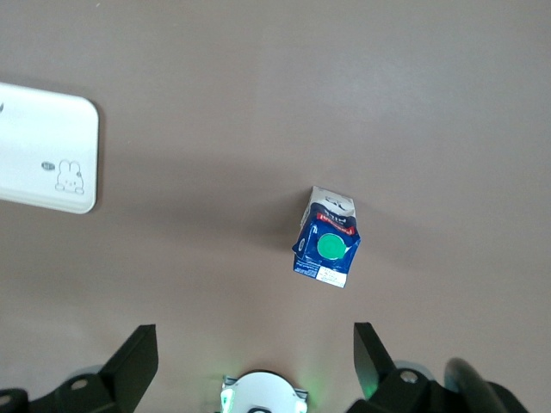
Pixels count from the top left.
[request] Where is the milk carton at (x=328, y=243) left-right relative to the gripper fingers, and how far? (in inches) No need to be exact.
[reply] Right 3 inches
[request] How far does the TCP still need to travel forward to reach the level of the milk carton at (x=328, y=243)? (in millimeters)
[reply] Roughly 256 millimeters
